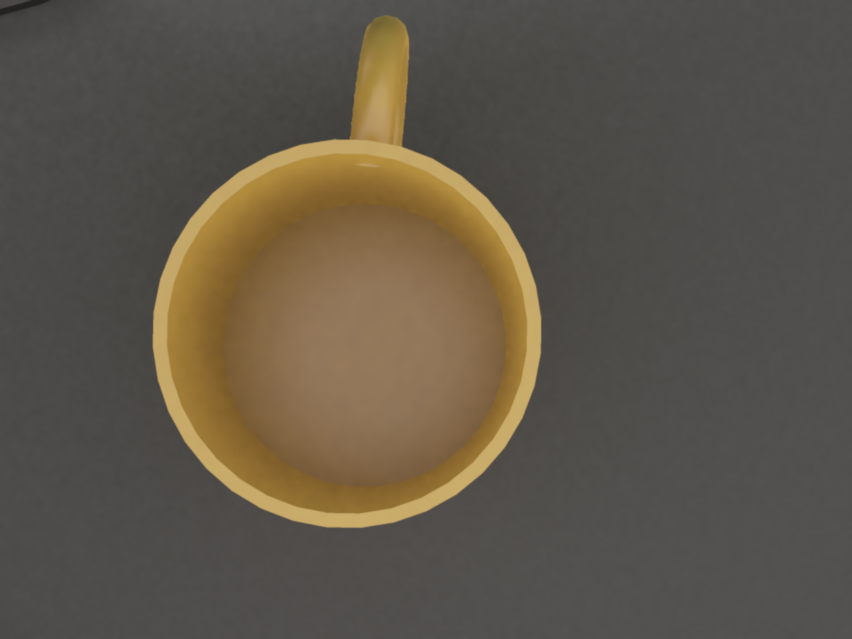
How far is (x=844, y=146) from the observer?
1.450 ft

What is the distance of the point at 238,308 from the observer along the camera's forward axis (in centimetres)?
43.6

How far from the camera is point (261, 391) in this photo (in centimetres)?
43.5

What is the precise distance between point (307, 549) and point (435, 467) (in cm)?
4.2

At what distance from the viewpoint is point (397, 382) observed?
1.428 ft

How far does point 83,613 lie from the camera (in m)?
0.437

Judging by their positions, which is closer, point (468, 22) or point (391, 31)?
point (391, 31)

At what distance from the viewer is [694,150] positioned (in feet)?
1.450

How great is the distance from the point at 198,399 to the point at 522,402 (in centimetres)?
7.9

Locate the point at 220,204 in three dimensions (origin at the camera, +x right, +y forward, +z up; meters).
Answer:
(-0.044, 0.343, 0.025)

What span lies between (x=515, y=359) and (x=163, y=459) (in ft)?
0.373

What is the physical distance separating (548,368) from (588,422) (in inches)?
0.74

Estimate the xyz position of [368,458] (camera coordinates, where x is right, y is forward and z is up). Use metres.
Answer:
(-0.016, 0.434, -0.038)

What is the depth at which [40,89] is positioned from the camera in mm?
443

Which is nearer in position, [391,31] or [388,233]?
[391,31]

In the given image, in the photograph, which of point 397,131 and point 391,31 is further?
point 397,131

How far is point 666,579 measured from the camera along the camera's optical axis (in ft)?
1.433

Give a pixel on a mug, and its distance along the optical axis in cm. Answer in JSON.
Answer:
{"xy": [348, 321], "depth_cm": 43.6}
